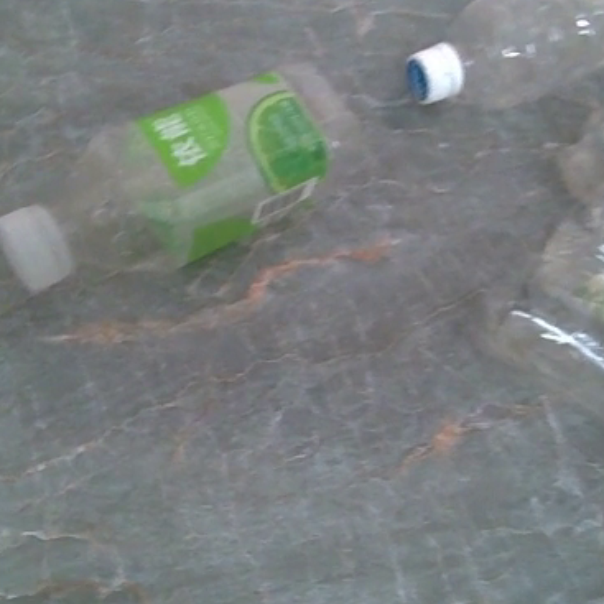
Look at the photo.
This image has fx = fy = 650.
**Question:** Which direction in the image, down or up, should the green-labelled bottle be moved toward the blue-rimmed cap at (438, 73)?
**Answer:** Up.

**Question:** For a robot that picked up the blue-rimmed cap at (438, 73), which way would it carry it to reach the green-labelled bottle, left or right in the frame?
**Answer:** Left.

